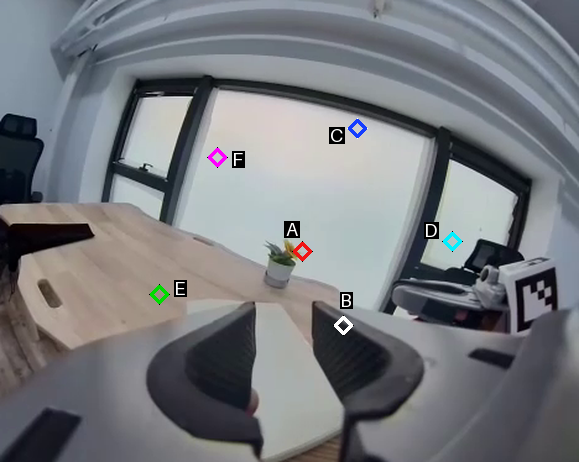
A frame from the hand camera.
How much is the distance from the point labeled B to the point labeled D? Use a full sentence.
The distance separating the point labeled B and the point labeled D is roughly 1.399 meters.

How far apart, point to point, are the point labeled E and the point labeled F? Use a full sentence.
A straight line from the point labeled E to the point labeled F would be 1.072 meters long.

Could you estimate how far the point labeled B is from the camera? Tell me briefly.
The depth of the point labeled B is 0.081 meters.

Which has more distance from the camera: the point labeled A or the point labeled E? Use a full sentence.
Between the point labeled E and the point labeled A, the more distant from the lens is the point labeled A.

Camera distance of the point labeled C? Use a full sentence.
In this image, the depth of the point labeled C is roughly 1.046 meters.

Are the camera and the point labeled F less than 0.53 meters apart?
no

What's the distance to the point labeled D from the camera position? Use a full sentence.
The camera depth at the point labeled D is 1.017 meters.

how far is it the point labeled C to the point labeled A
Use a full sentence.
Taking depth into account, the point labeled C and the point labeled A are 0.865 meters apart.

